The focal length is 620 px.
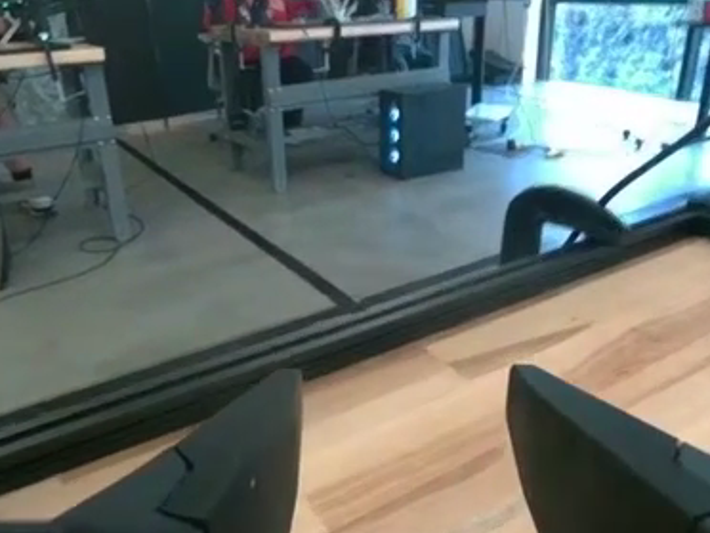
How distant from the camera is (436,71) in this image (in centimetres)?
360.6

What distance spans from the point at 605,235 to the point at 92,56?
249.0 cm

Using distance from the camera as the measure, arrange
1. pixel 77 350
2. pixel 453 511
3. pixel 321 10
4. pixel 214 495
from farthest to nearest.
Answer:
pixel 321 10 → pixel 77 350 → pixel 453 511 → pixel 214 495

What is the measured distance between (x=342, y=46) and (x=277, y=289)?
1.742m

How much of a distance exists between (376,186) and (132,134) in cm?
208.9

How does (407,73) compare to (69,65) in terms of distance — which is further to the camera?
(407,73)

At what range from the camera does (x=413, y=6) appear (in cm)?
338.9

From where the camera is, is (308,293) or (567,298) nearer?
(567,298)

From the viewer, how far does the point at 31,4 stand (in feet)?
9.000

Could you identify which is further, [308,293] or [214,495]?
[308,293]

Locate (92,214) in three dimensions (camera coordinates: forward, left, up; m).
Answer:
(3.145, 1.337, 0.262)

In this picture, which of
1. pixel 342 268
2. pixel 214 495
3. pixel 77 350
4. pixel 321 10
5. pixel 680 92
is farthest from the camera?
pixel 680 92

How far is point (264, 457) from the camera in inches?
2.97

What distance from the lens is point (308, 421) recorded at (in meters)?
0.303

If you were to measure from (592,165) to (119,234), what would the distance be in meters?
2.640

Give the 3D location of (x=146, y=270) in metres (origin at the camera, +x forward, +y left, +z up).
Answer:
(2.531, 0.856, -0.016)

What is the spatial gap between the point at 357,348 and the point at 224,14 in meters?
3.689

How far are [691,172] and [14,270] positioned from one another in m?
3.234

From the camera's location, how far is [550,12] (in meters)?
4.972

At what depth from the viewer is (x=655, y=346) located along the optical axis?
14.04 inches

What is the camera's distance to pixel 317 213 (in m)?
3.070

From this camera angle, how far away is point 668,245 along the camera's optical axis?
492 millimetres

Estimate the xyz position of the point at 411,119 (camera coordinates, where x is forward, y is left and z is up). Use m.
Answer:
(3.411, -0.309, 0.807)
